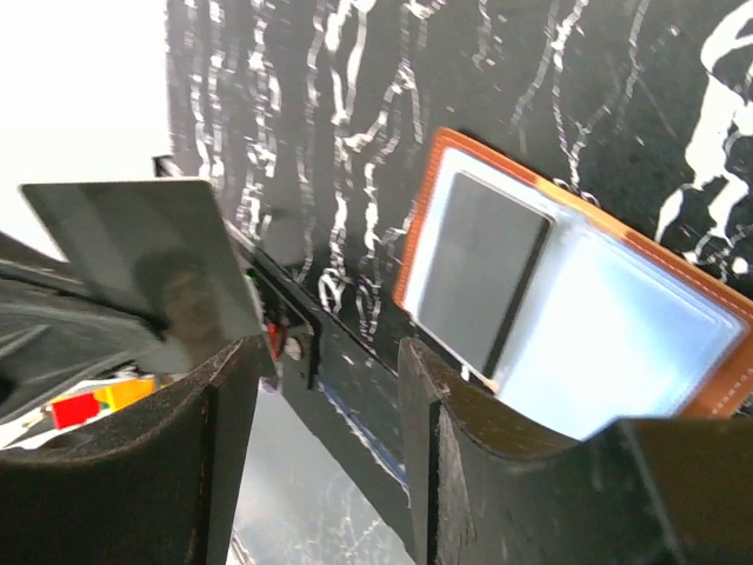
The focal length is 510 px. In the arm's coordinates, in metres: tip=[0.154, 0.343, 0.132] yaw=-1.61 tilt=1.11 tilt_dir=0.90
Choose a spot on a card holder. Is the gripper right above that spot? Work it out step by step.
Card holder: pixel (608, 334)
Where the gripper would land: (549, 288)
Error right in the picture ≈ 0.027 m
Error up in the picture ≈ -0.010 m
Picture right, in the arm's axes = (cos(yaw), sin(yaw)) = (cos(-1.61), sin(-1.61)) = (-0.039, -0.999)
Picture up, in the arm's axes = (-sin(yaw), cos(yaw)) = (0.999, -0.039)
Move = error right × picture right + error up × picture up = 0.027 × (-0.039, -0.999) + (-0.010) × (0.999, -0.039) = (-0.011, -0.027) m
Goal = tip + move = (0.154, 0.343) + (-0.011, -0.027) = (0.143, 0.316) m
Distance to move = √((-0.011)² + (-0.027)²) = 0.029 m
Lined up (within 0.02 m)? 0.029 ≥ 0.02, so no
